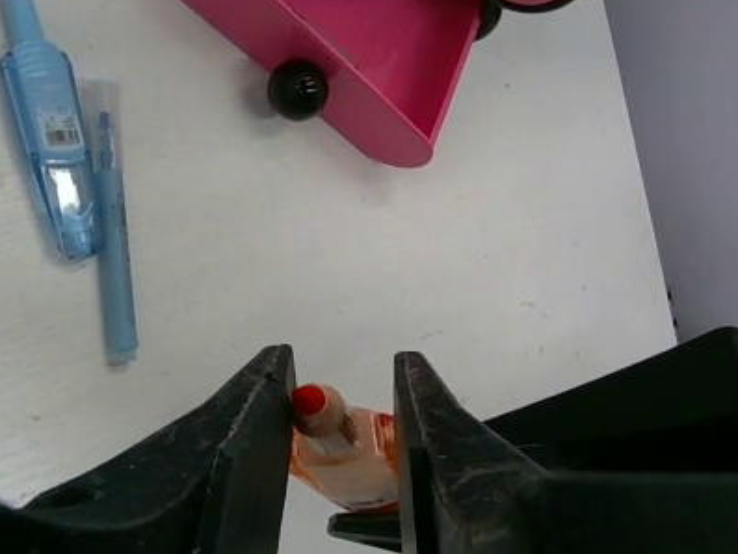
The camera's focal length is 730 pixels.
straight-line distance the surface at x=274, y=197 to the surface at x=129, y=333: 0.109 m
the surface at x=355, y=309 behind the surface at x=184, y=369 (depth): 0.079 m
the surface at x=129, y=333 depth value: 0.306 m
the surface at x=491, y=211 camera distance: 0.513 m
the surface at x=614, y=382 distance from lens: 0.184 m
the surface at x=491, y=211 distance from the surface at x=355, y=309: 0.151 m
